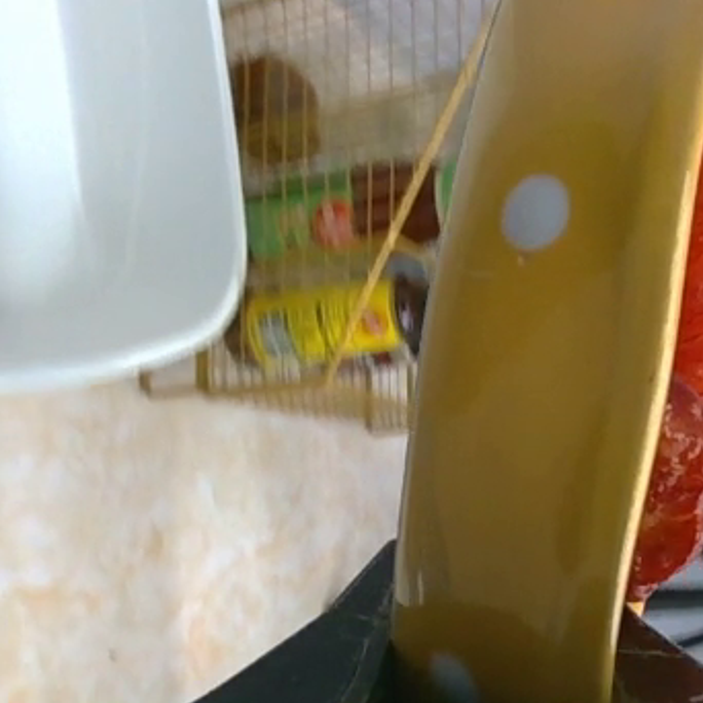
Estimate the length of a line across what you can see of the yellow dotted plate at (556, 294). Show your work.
Actual size ~ 2.2 cm
Opposite edges: (416, 406), (652, 450)
Size in the image = sqrt((652 - 416)**2 + (450 - 406)**2) = 240 px
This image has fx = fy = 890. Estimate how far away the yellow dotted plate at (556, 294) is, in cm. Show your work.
Distance = focal length * actual size / size in the image = 890 * 2.2 / 240 = 8.2 cm
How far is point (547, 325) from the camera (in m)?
0.076
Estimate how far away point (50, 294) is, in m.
0.433
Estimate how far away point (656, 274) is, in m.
0.074
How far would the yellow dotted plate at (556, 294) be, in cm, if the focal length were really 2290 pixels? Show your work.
Distance = focal length * actual size / size in the image = 2290 * 2.2 / 240 = 21.0 cm
